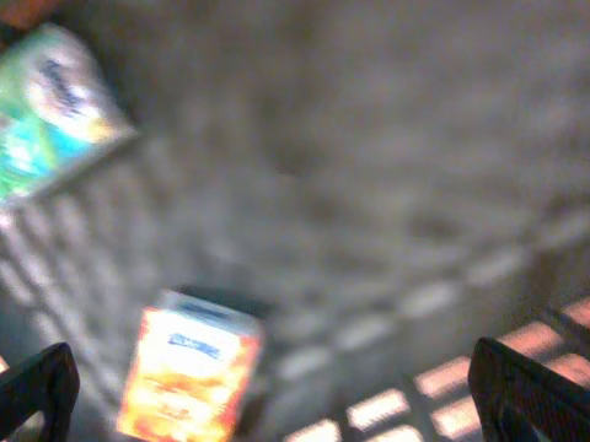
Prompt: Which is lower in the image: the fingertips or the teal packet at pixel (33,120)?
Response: The fingertips

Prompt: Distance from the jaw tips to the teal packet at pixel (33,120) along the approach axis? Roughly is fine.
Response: 10 centimeters

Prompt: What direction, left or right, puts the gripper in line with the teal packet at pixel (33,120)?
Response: Left

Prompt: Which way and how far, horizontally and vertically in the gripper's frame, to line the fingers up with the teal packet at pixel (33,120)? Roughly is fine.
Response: 10 centimeters to the left, 4 centimeters up

